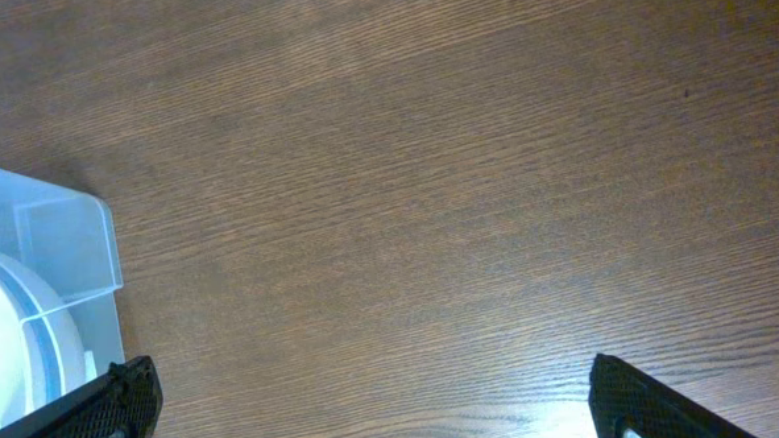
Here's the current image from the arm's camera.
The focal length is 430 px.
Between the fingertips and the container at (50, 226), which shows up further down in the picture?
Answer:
the fingertips
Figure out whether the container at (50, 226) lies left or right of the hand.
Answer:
left
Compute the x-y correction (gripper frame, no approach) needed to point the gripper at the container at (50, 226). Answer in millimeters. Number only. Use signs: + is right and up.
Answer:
(-244, -66)
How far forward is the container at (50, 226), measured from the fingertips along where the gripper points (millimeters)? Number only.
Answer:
223
